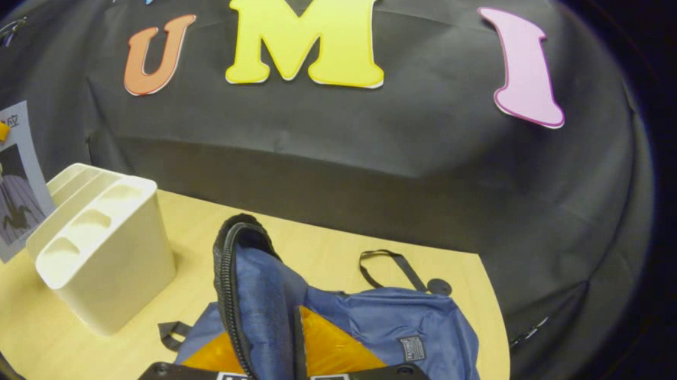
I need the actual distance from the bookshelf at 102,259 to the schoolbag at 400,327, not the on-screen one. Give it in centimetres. 38 cm
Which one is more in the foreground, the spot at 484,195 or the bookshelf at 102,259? the bookshelf at 102,259
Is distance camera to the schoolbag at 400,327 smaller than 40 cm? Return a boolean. true
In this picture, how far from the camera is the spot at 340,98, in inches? 18 in
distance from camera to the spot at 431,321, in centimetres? 25 cm
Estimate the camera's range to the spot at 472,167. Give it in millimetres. 435 mm
